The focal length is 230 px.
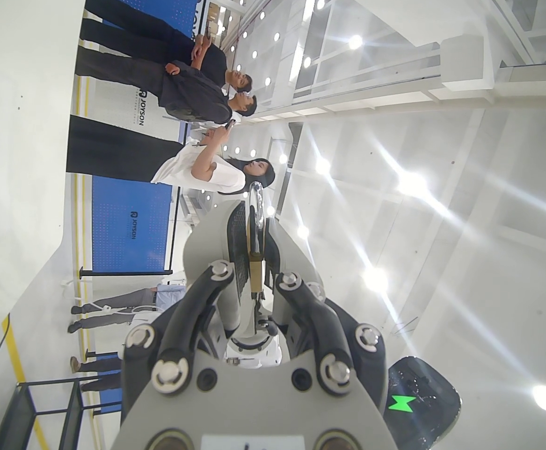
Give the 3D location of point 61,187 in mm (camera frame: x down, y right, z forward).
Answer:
(-85, -471, 453)

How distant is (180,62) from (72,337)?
3.56 m

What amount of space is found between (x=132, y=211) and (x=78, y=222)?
2.095 feet

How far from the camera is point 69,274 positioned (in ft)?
8.27

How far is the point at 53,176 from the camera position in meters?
0.40

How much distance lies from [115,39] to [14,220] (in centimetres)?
204.2

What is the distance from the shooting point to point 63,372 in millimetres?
2350

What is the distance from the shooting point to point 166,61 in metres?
1.70

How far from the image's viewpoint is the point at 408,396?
1.563 feet

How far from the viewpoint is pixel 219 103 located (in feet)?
5.79

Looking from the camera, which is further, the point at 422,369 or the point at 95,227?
the point at 95,227

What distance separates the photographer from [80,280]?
9.459 feet

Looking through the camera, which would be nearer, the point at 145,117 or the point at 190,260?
the point at 190,260

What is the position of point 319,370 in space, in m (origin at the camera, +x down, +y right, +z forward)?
(0.041, 0.013, 0.062)

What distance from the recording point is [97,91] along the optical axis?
7.030ft

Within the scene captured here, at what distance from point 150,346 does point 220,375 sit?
2.7 centimetres

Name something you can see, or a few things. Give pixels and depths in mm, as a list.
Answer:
- padlock [255,259]: 119 mm

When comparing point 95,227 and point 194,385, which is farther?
point 95,227
